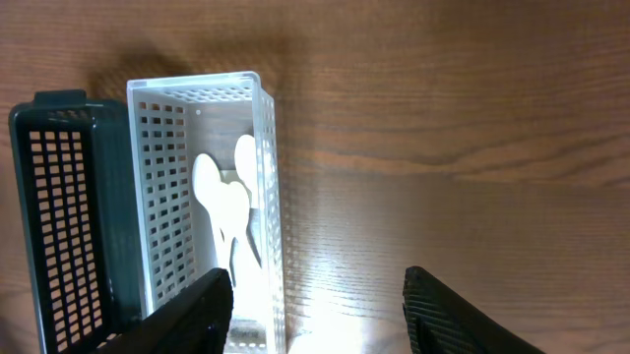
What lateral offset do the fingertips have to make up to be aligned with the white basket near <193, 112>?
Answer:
My estimate is 5.4 inches left.
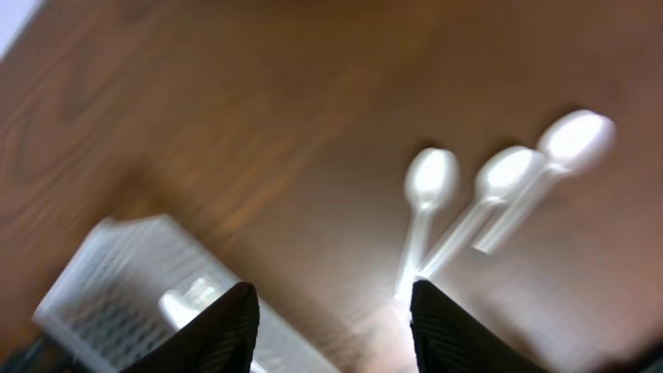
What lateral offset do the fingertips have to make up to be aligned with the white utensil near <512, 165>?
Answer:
My estimate is 7.2 inches right.
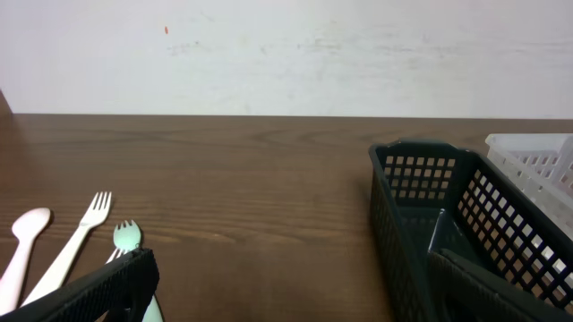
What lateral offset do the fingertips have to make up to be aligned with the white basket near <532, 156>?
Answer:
My estimate is 12.3 inches right.
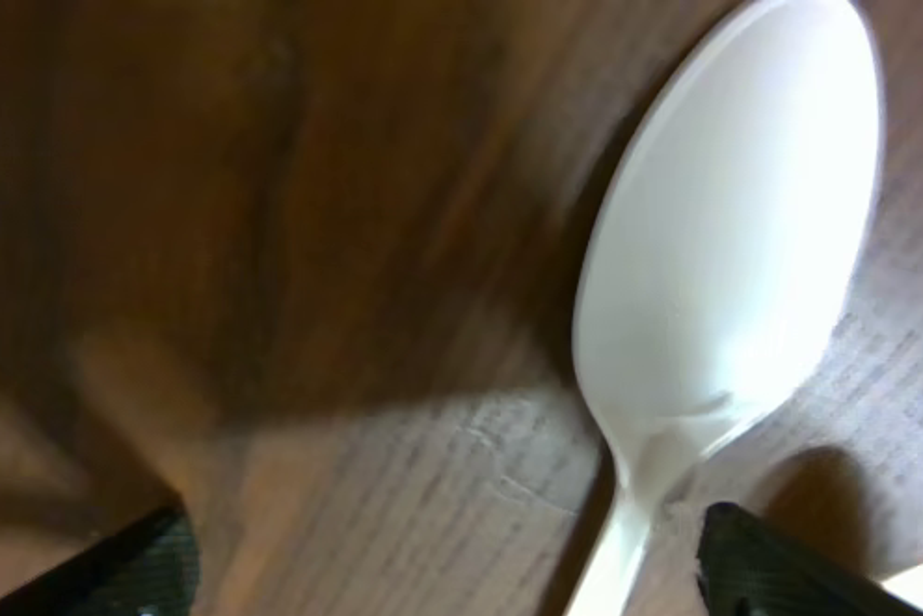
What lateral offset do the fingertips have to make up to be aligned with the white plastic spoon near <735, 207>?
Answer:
My estimate is 1.5 inches right.
